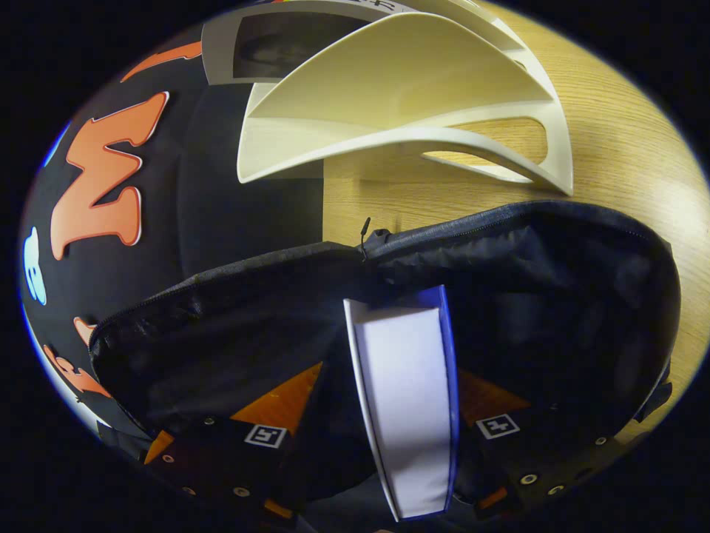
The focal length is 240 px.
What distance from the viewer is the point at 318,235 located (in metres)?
0.542

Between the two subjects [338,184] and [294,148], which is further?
[338,184]

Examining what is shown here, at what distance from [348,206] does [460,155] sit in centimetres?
25.0

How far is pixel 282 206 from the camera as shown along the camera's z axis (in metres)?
0.468

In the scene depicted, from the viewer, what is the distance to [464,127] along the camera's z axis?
0.535 ft

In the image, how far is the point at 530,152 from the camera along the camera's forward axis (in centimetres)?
11.6

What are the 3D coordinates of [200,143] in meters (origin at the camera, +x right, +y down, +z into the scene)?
(-0.298, -0.266, 0.322)

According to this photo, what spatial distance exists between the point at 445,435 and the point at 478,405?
1.9cm

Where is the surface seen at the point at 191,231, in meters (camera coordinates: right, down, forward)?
(-0.315, -0.078, 0.372)

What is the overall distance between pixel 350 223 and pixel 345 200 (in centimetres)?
5.0

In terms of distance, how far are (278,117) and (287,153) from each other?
0.053 metres

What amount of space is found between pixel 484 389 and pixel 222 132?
1.789 feet

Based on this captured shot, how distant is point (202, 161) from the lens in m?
0.339

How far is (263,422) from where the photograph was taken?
0.065m

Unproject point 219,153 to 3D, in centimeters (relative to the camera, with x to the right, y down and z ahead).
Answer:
(-26.4, -24.7, 35.4)

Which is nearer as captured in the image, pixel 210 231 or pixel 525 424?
pixel 525 424

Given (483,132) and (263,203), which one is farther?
(263,203)

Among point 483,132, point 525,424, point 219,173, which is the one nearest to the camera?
point 525,424

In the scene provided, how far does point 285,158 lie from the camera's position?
8.29 inches

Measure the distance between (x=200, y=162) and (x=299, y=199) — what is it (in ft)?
0.773

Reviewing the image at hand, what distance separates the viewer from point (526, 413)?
0.052m

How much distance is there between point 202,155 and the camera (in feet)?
1.096

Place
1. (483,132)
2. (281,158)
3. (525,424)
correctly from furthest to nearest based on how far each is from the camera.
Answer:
(281,158)
(483,132)
(525,424)
